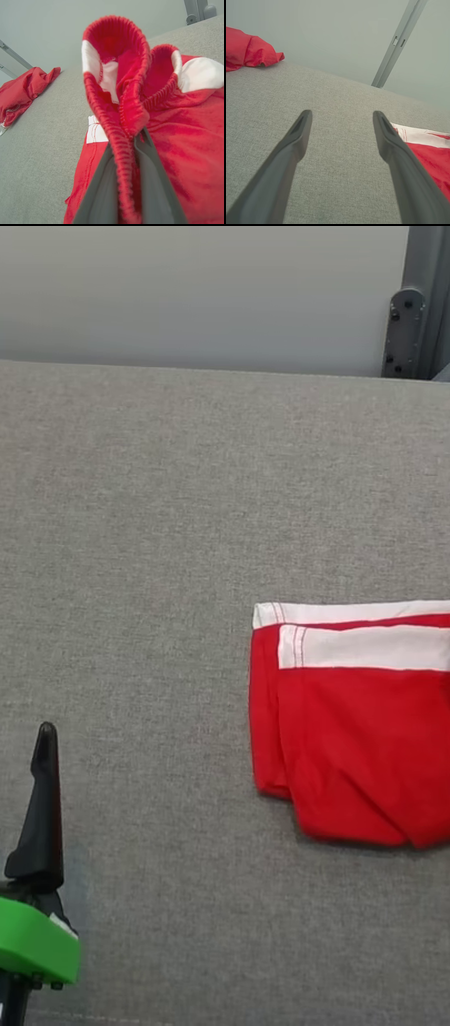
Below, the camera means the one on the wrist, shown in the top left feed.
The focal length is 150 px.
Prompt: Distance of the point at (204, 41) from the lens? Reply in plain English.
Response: The camera sees the point at (204, 41) at a depth of 24.0 centimetres.

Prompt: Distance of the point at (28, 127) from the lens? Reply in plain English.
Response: The camera sees the point at (28, 127) at a depth of 42.1 centimetres.

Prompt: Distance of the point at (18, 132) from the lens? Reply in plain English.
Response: The camera sees the point at (18, 132) at a depth of 44.2 centimetres.

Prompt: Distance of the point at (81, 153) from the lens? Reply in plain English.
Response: The camera sees the point at (81, 153) at a depth of 24.1 centimetres.

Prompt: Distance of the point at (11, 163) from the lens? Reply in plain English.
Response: The camera sees the point at (11, 163) at a depth of 38.0 centimetres.

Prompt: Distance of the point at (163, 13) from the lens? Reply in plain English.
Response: The camera sees the point at (163, 13) at a depth of 55.5 centimetres.

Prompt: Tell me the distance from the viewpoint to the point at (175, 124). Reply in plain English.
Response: Judging by eye, the point at (175, 124) is 11.9 centimetres from the camera.

